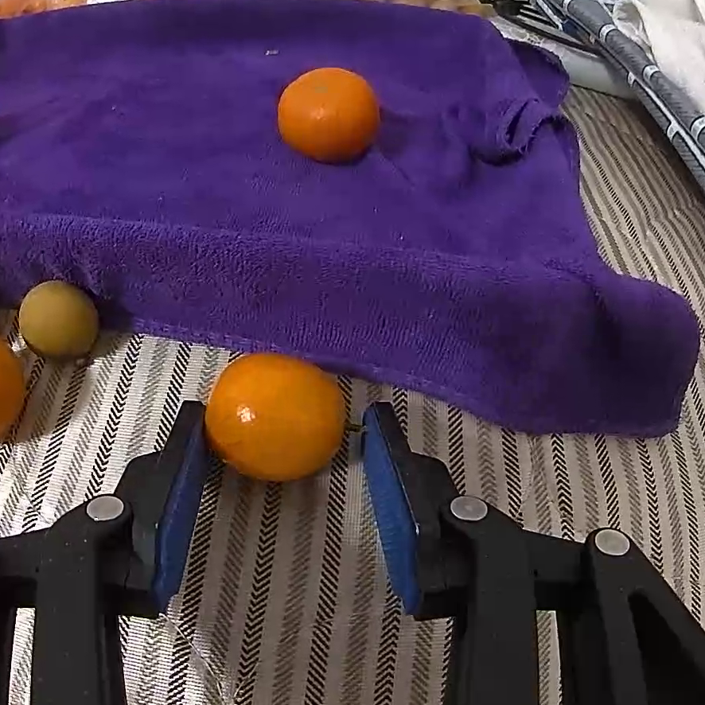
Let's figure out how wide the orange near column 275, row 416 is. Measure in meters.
0.032 meters.
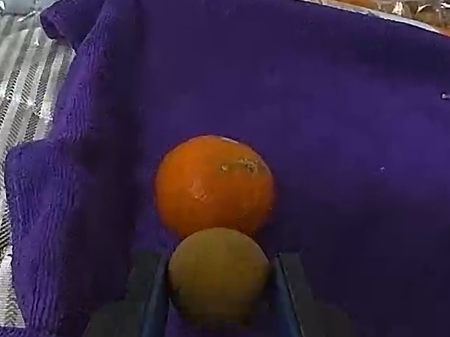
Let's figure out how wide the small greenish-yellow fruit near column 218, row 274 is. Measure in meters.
0.023 meters.
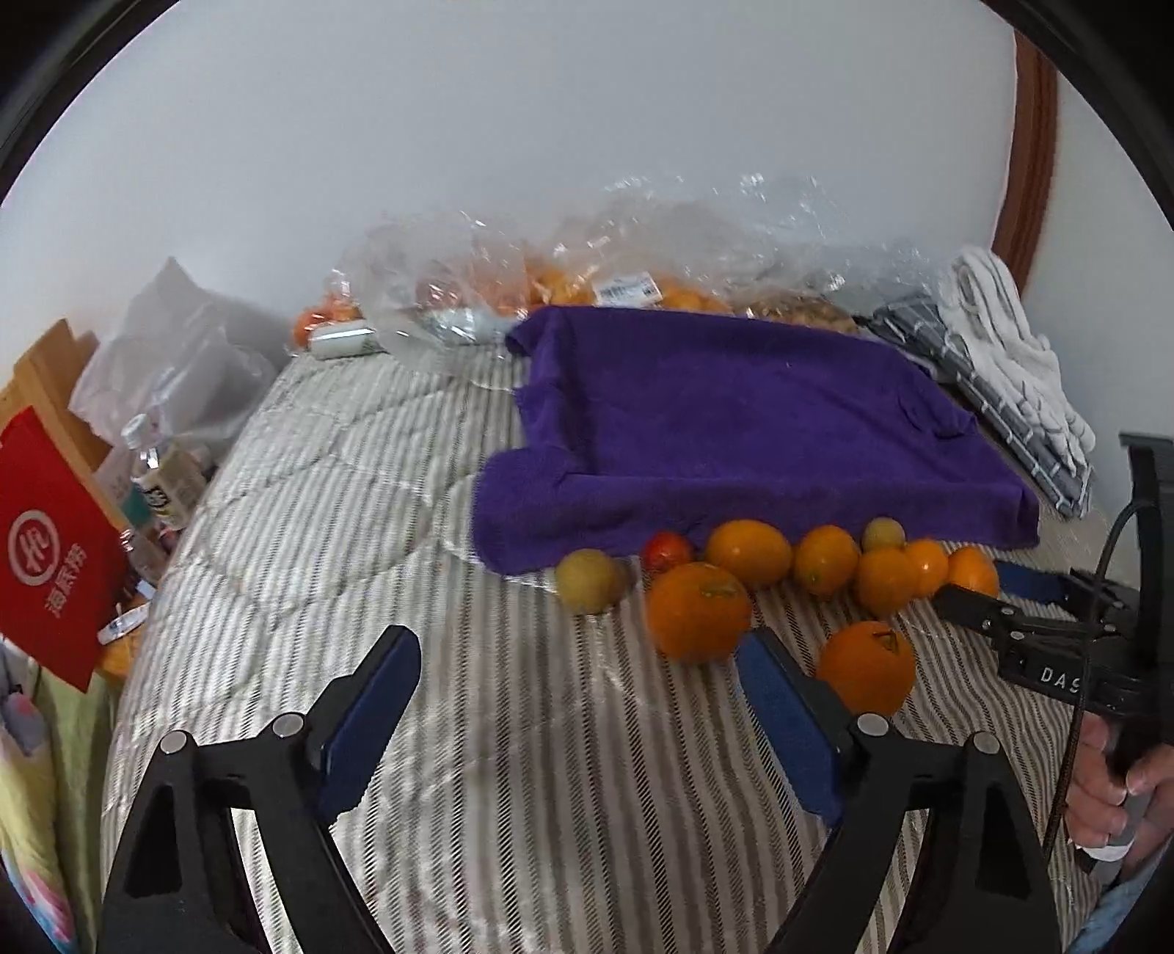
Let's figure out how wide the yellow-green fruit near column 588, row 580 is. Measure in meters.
0.027 meters.
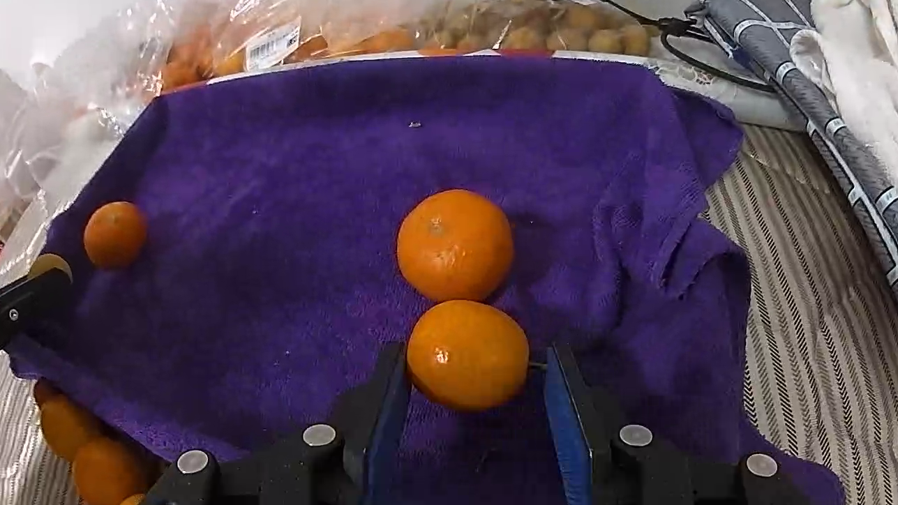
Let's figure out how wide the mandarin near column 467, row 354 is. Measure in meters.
0.032 meters.
